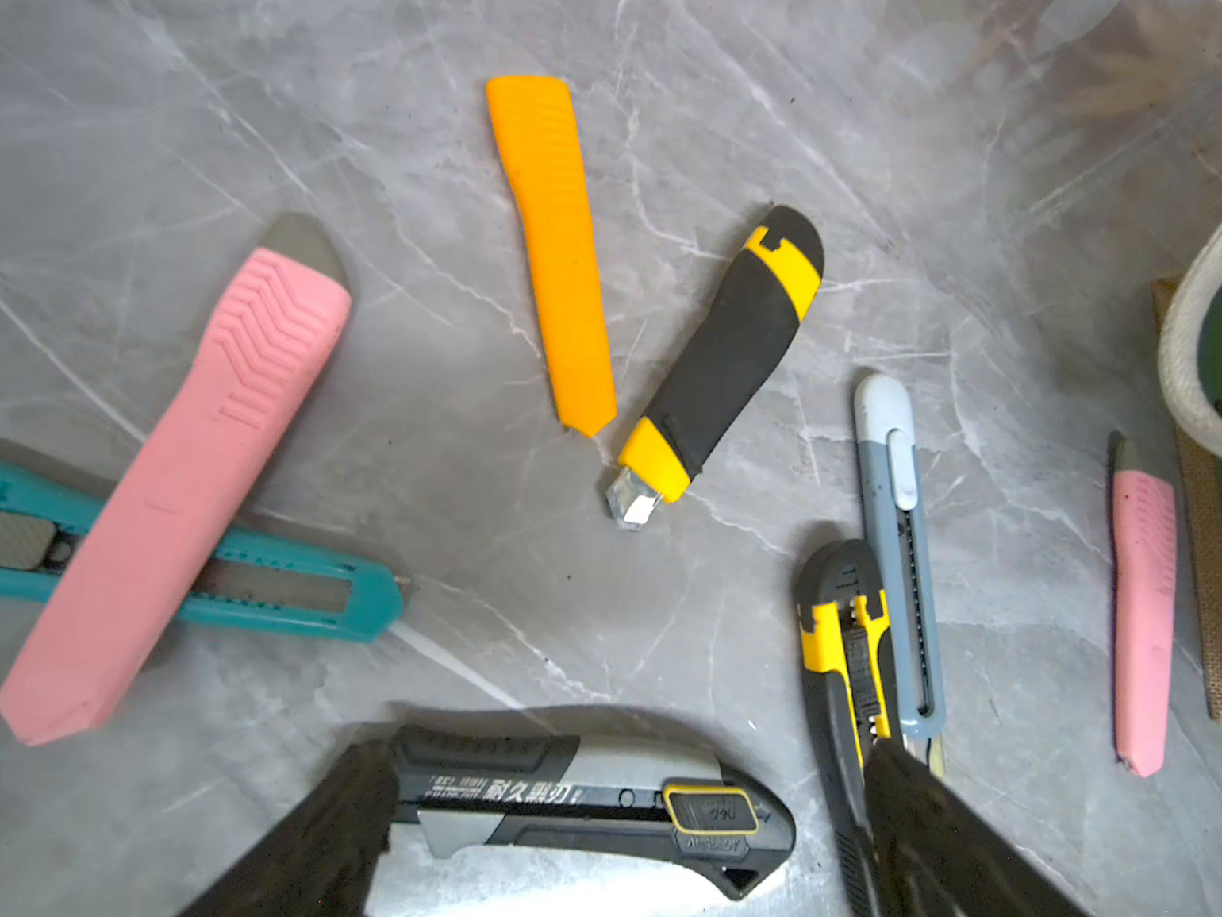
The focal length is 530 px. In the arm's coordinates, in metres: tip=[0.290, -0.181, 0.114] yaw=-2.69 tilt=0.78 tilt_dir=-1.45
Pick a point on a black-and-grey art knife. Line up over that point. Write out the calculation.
Black-and-grey art knife: pixel (570, 795)
Going straight down, the gripper lands at: (538, 696)
Error right in the image ≈ 0.010 m
Error up in the image ≈ -0.028 m
Image right, in the arm's axes = (cos(yaw), sin(yaw)) = (cos(-2.69), sin(-2.69)) = (-0.900, -0.436)
Image up, in the arm's axes = (-sin(yaw), cos(yaw)) = (0.436, -0.900)
Move = error right × image right + error up × image up = 0.010 × (-0.900, -0.436) + (-0.028) × (0.436, -0.900) = (-0.021, 0.021) m
Goal = tip + move = (0.290, -0.181) + (-0.021, 0.021) = (0.269, -0.160) m
Distance to move = √((-0.021)² + 0.021²) = 0.030 m
Lined up to begin with (within 0.02 m)? 0.030 ≥ 0.02, so no
